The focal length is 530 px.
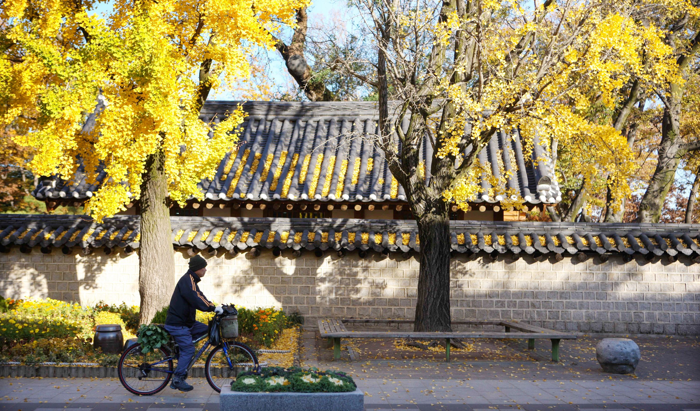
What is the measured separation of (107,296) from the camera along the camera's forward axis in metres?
12.6

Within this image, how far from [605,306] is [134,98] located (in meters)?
11.0

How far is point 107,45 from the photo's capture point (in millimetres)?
8414

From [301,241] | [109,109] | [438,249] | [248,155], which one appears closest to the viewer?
[109,109]

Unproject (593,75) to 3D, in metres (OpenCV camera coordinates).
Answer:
(4.37, -2.32, 9.45)

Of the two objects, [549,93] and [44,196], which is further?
[44,196]

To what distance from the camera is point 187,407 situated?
6270mm

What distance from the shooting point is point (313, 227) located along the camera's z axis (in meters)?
12.7

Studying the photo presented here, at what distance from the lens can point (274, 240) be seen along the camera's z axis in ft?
40.1

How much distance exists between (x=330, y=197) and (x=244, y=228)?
2.23 metres

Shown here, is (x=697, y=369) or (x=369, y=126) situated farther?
(x=369, y=126)

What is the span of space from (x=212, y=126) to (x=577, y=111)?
11.4 m

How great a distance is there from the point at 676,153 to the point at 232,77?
41.8ft

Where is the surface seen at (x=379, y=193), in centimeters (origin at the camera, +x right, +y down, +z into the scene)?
(71, -30, 1271)

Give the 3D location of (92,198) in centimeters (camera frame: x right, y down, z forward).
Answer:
(-450, -13, 922)

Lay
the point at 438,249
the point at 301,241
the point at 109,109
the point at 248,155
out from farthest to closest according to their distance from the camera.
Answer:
1. the point at 248,155
2. the point at 301,241
3. the point at 438,249
4. the point at 109,109

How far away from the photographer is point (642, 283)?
12328mm

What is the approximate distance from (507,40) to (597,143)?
184 inches

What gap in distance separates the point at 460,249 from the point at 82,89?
27.0 ft

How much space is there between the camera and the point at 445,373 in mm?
8461

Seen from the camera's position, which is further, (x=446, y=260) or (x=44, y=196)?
(x=44, y=196)

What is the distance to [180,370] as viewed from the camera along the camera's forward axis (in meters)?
6.80

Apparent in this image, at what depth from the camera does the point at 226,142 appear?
391 inches
